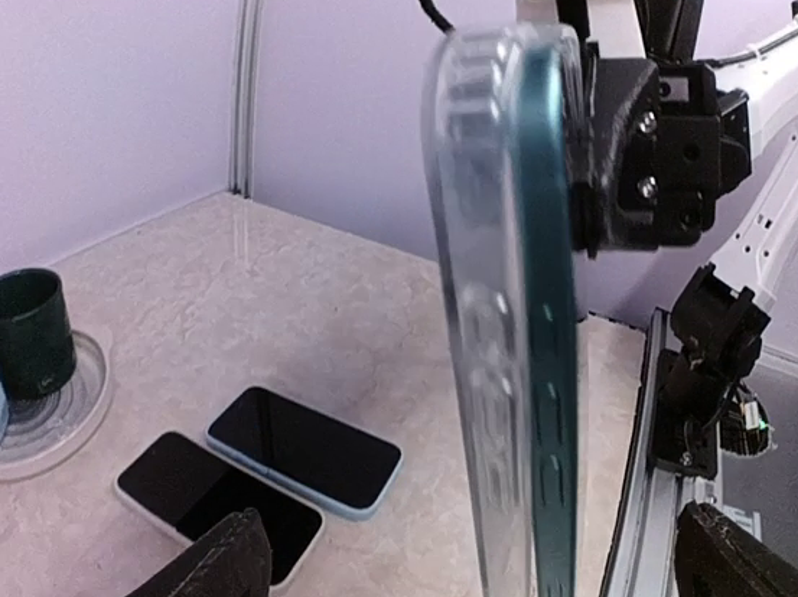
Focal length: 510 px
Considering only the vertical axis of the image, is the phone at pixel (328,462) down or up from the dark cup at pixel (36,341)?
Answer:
Down
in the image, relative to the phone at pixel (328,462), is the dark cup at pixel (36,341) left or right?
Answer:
Left
